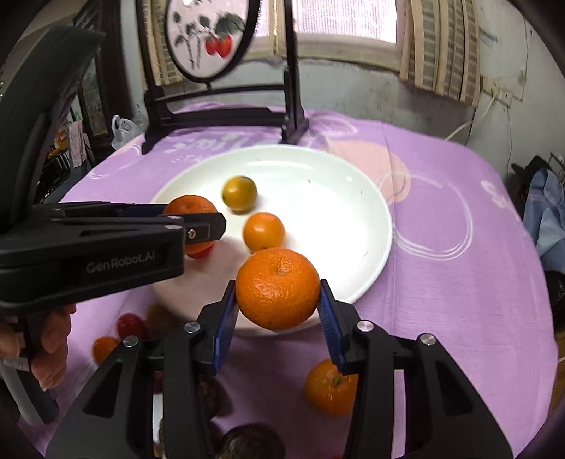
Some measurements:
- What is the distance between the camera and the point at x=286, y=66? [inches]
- That's 10.4 in.
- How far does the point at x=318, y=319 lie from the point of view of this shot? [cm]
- It's roughly 12.8 cm from the lens.
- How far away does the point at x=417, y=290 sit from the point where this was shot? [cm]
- Around 15.6 cm.
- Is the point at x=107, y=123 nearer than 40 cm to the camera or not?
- No
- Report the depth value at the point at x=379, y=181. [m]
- Estimated at 0.252 m.
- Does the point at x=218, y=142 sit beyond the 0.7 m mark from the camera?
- No
